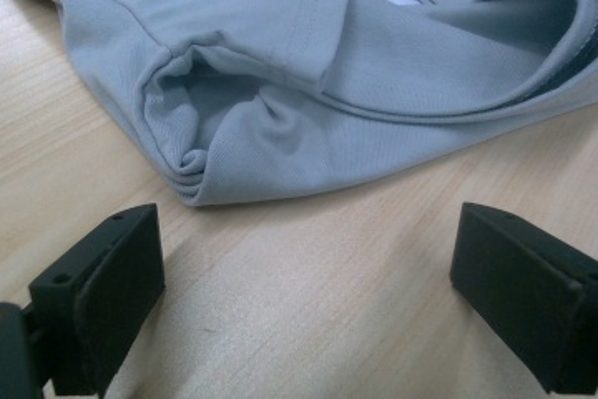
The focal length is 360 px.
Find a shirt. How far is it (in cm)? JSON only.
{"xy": [269, 142], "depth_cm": 11.2}
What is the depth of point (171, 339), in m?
0.09
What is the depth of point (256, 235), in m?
0.11
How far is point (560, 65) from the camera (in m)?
0.11
